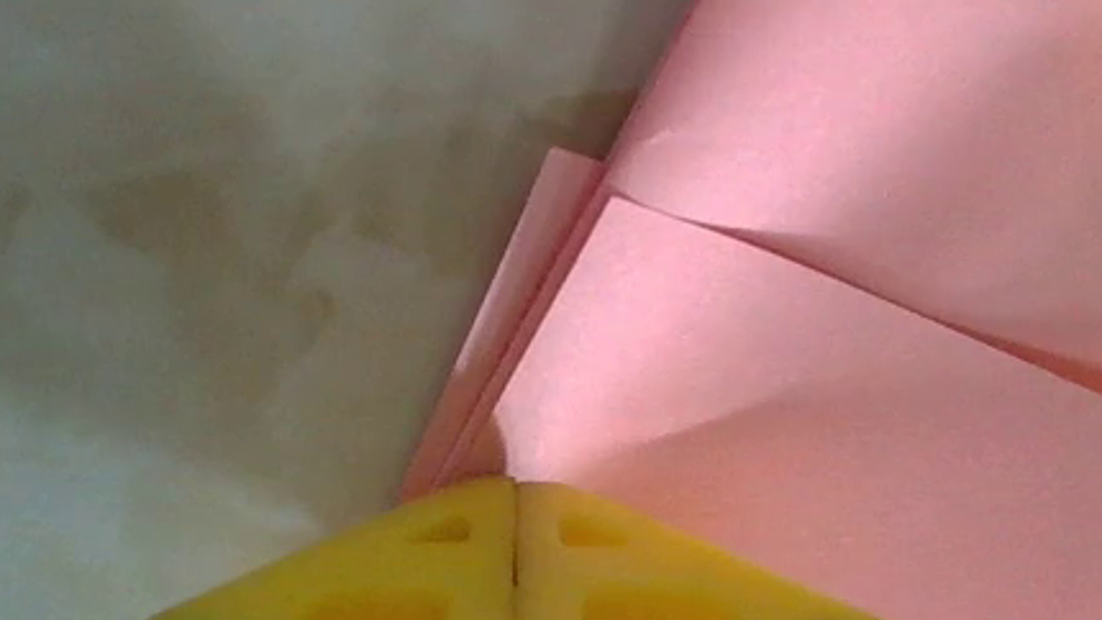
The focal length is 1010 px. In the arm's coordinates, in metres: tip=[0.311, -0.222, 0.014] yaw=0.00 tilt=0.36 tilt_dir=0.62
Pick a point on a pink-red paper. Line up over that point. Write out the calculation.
Pink-red paper: at (977, 80)
Going straight down, the gripper lands at: (513, 524)
Gap right in the picture ≈ 0.042 m
Gap up in the picture ≈ 0.041 m
Picture right, in the arm's axes = (cos(yaw), sin(yaw)) = (cos(0.00), sin(0.00)) = (1.000, 0.000)
Picture up, in the arm's axes = (-sin(yaw), cos(yaw)) = (0.000, 1.000)
Move = gap right · picture right + gap up · picture up = 0.042 · (1.000, 0.000) + 0.041 · (0.000, 1.000) = (0.042, 0.041) m
Goal = tip + move = (0.311, -0.222) + (0.042, 0.041) = (0.353, -0.181) m
Distance to move = √(0.042² + 0.041²) = 0.059 m
Lined up already (within 0.02 m)? 0.059 ≥ 0.02, so no
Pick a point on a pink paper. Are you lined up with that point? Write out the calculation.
Pink paper: at (711, 385)
Going straight down, the gripper lands at: (513, 524)
Gap right in the picture ≈ 0.018 m
Gap up in the picture ≈ 0.013 m
Picture right, in the arm's axes = (cos(yaw), sin(yaw)) = (cos(0.00), sin(0.00)) = (1.000, 0.000)
Picture up, in the arm's axes = (-sin(yaw), cos(yaw)) = (0.000, 1.000)
Move = gap right · picture right + gap up · picture up = 0.018 · (1.000, 0.000) + 0.013 · (0.000, 1.000) = (0.018, 0.013) m
Goal = tip + move = (0.311, -0.222) + (0.018, 0.013) = (0.329, -0.209) m
Distance to move = √(0.018² + 0.013²) = 0.022 m
Lined up (within 0.02 m)? 0.022 ≥ 0.02, so no
